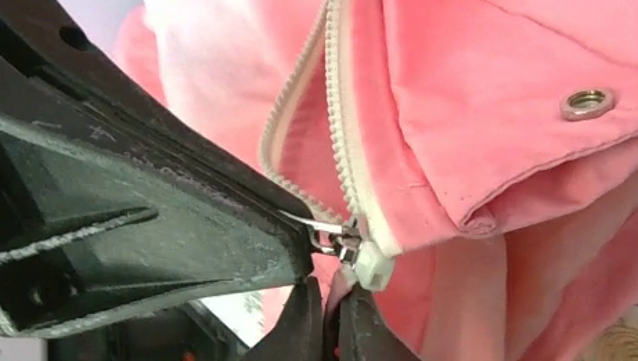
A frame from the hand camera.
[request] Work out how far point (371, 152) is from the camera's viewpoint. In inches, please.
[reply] 6.1 in.
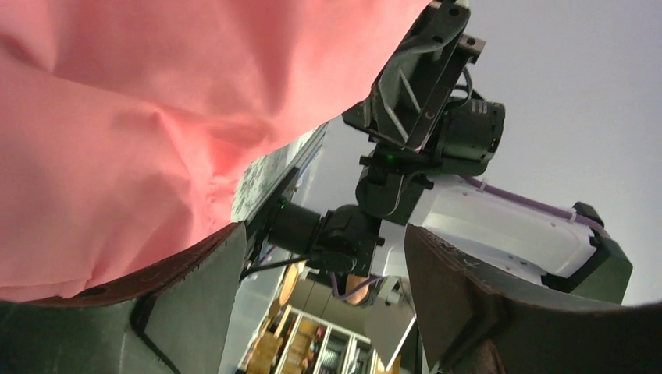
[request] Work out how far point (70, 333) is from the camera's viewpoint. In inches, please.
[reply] 1.9 in.
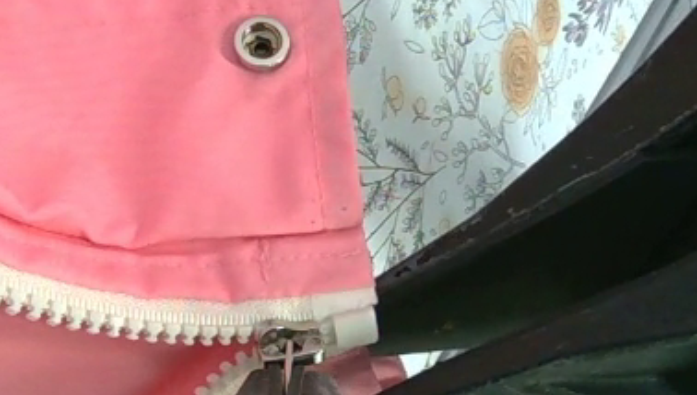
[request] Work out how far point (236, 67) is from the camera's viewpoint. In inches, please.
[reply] 6.2 in.
